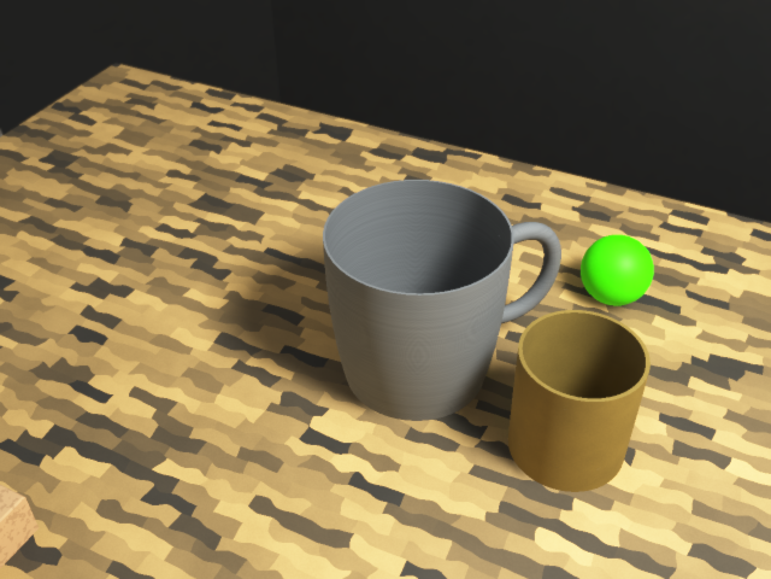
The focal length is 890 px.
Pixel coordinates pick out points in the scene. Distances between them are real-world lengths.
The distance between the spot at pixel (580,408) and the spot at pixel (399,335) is 0.09 meters.
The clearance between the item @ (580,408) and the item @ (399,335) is 0.02 meters.
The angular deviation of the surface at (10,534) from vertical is 0°.
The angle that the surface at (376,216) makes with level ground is 89°.
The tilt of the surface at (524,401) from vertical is 1°.
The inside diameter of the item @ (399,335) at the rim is 0.10 meters.
